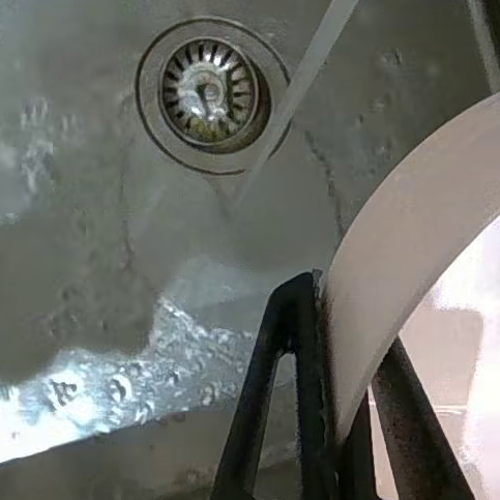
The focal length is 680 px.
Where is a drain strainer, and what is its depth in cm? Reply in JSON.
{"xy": [212, 79], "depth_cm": 50.3}
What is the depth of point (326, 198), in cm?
51.3
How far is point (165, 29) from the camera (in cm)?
49.7
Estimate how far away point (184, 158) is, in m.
0.496
